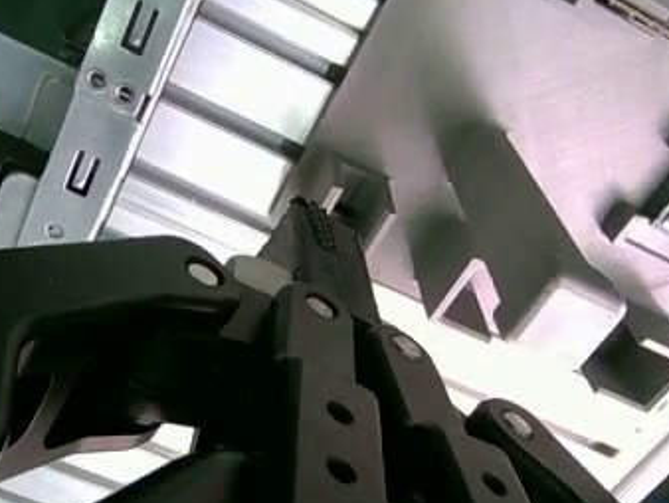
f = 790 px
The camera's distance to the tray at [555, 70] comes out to 35 centimetres.
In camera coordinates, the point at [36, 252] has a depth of 10 centimetres.
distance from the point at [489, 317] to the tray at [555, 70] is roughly 13 centimetres
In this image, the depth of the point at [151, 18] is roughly 17 centimetres.
